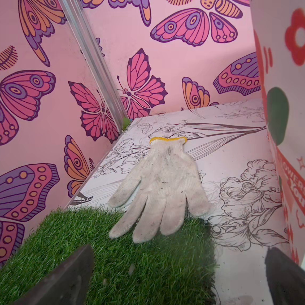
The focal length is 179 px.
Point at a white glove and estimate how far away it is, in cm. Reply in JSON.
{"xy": [161, 187], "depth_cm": 26.9}
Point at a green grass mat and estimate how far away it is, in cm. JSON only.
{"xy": [112, 262], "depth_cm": 19.5}
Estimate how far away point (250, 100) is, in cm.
43.3
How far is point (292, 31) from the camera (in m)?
0.09
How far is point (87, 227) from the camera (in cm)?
24.3
